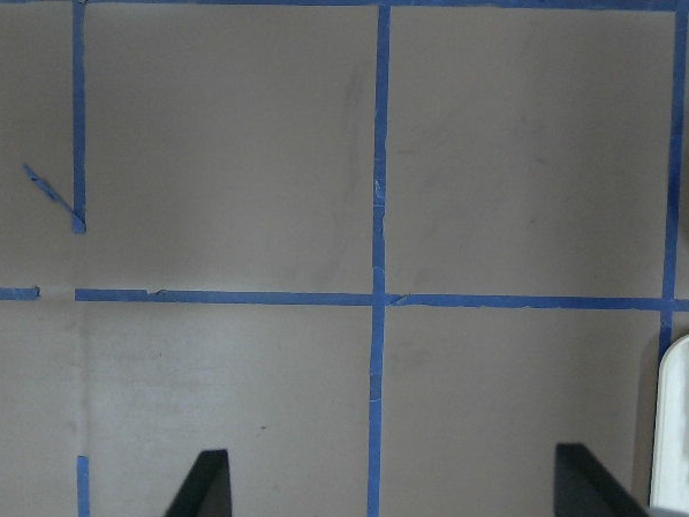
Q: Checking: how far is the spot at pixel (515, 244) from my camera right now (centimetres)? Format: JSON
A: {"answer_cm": 43.6}
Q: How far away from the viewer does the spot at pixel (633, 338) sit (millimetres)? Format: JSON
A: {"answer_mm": 440}
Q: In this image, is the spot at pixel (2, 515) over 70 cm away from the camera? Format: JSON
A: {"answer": false}
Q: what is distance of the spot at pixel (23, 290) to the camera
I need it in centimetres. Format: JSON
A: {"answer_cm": 44.3}
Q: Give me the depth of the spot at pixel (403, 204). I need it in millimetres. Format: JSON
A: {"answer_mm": 435}
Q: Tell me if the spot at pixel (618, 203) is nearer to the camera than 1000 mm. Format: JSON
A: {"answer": true}
